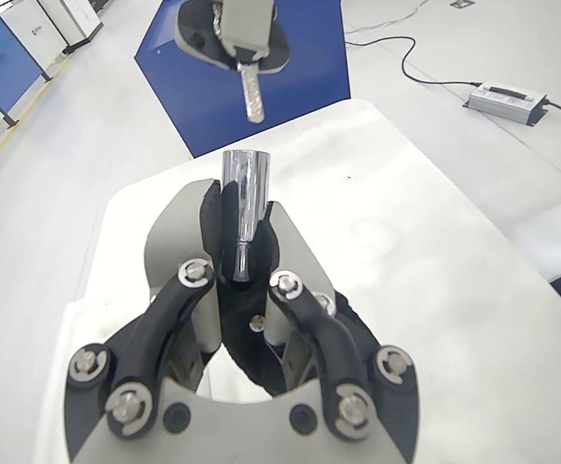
If I drew a straight line from the silver key located at (x=252, y=93) to the blue cabinet located at (x=297, y=63), how long would it be?

around 53.1 cm

Where along the depth axis is the spot at pixel (x=478, y=433), counting from the camera?

around 26.7 cm

Tell me the distance from the viewpoint to the spot at pixel (x=259, y=287).

around 10.9 cm

depth of the blue cabinet located at (x=297, y=63) relative to the silver key located at (x=252, y=93), how much more

around 44.9 cm

If I'm looking through this camera, how far away is the chrome cylinder located at (x=245, y=188)?

around 11.5 cm

Could you estimate how far the spot at pixel (x=164, y=375) is from the camera?

around 6.8 cm

What is the distance between the camera and the spot at pixel (x=180, y=79)?

around 56.6 cm

Is the spot at pixel (x=86, y=67) nearer to the camera than the spot at pixel (x=50, y=142), or the other way round?

the spot at pixel (x=50, y=142)

